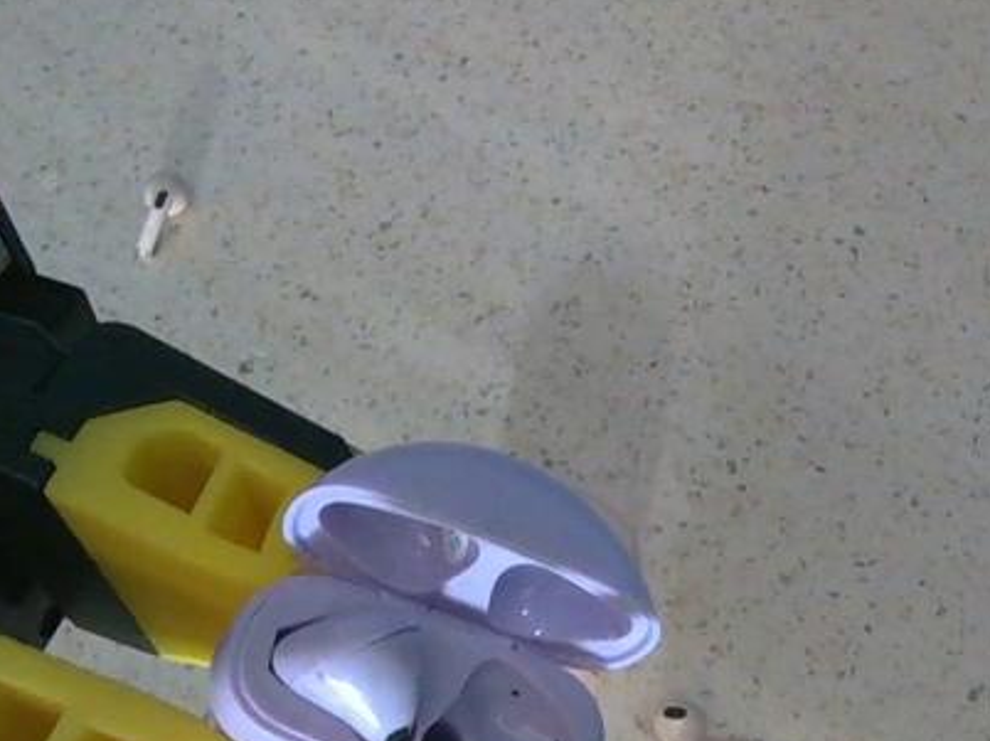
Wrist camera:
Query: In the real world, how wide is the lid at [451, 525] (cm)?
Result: 2.0 cm.
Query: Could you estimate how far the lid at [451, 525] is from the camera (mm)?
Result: 108 mm.
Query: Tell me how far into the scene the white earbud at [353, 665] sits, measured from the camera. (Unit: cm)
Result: 10.7 cm.
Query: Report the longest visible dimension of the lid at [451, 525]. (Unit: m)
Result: 0.041 m.
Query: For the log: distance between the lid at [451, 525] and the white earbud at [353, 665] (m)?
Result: 0.019 m.
